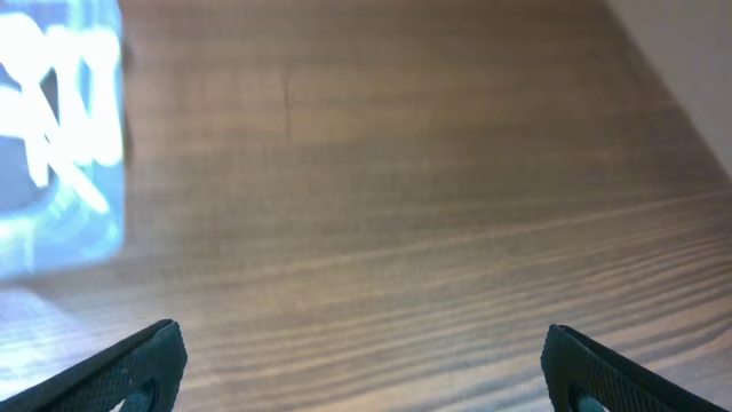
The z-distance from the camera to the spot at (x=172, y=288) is twenty-eight centimetres.
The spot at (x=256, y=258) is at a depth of thirty centimetres.
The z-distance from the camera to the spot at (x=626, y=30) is fifty-one centimetres.
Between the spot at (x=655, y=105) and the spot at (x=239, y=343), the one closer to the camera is the spot at (x=239, y=343).
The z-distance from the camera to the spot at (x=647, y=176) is forty centimetres.
